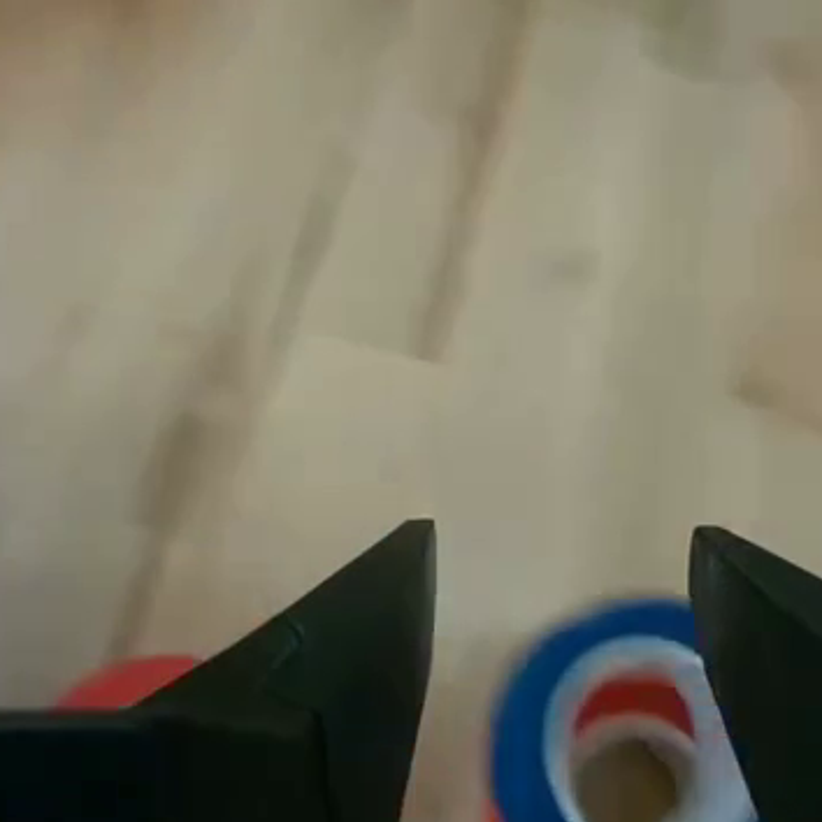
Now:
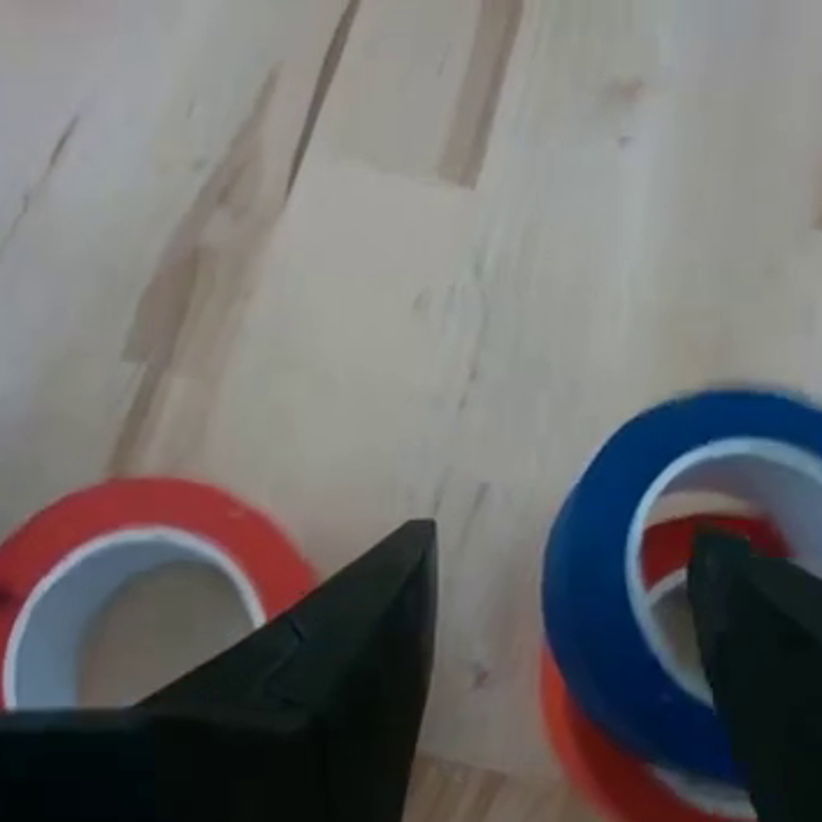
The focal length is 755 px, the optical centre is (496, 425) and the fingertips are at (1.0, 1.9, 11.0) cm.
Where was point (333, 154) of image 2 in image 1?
[315, 332]
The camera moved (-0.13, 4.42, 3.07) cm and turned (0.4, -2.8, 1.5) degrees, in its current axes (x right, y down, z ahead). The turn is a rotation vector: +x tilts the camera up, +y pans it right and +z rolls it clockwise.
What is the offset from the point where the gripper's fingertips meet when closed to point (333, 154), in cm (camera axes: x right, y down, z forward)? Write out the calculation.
Same point in image 1: (315, 332)
Lens distortion: small
Without the rotation = (315, 332) rotated by (-0.4, 2.8, -1.5) degrees = (351, 343)
Shift in y = 343 - 154 = 189 px
Pixels from centre = 343 - 425 = -82 px
Depth = (focal length * move down - pixels from centre * move ahead) / shift = (755 * 4.42 - (-82) * 3.07) / 189 = (3337.1 - (-251.74)) / 189 = 3588.84 / 189 = 19.0 cm
Right of the camera = (x - centre x) * depth / focal length = (333 - 496) * 19.0 / 755 = -4.1 cm
Down from the camera = (y - centre y) * depth / focal length = (154 - 425) * 19.0 / 755 = -6.8 cm
From the fingertips = (right, down, depth) - fingertips = (-4.1, -6.8, 19.0) - (1.0, 1.9, 11.0) = (-5.1, -8.7, 8.0) cm
Between the fingers? no
